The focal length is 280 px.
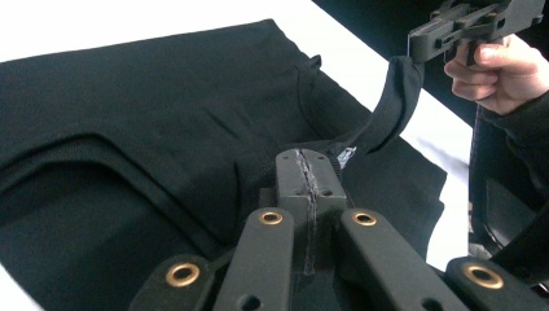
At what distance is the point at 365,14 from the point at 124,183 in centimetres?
54.4

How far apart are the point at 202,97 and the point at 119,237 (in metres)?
0.137

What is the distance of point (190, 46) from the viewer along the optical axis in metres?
0.282

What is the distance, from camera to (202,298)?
0.049m

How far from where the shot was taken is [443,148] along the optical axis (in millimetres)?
418

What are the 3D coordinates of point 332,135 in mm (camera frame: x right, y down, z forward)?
(61, -22, 299)

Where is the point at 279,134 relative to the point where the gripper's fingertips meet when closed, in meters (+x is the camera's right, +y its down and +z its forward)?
(-0.005, -0.028, 0.150)

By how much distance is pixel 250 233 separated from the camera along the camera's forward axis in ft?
0.217

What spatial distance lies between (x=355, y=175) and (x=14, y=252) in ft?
0.823

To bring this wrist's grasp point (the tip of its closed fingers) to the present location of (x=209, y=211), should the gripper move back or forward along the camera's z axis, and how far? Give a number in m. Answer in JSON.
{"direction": "forward", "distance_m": 0.071}

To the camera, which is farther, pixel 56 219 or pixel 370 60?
pixel 370 60

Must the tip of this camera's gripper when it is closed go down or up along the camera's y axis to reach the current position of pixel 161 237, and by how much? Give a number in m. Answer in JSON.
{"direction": "down", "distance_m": 0.040}

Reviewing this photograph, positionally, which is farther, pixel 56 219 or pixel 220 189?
pixel 220 189

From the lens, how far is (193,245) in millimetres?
168

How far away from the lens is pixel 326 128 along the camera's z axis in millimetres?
303

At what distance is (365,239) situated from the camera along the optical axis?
0.064 m

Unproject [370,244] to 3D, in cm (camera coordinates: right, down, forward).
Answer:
(2.1, 2.0, 6.2)

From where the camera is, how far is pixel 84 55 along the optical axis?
8.42 inches

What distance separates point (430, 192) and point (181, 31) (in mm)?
328

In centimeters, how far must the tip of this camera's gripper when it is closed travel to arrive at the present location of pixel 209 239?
9.0

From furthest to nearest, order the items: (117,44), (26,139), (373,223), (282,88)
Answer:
(282,88)
(117,44)
(26,139)
(373,223)

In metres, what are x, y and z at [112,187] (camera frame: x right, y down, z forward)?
(-0.098, 0.019, 0.168)

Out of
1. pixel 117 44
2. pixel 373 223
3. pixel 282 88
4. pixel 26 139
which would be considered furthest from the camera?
pixel 282 88

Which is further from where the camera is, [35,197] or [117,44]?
[117,44]

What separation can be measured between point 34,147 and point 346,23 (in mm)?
560

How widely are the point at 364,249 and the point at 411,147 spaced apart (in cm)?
34.3

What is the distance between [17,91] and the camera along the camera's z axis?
17.5cm
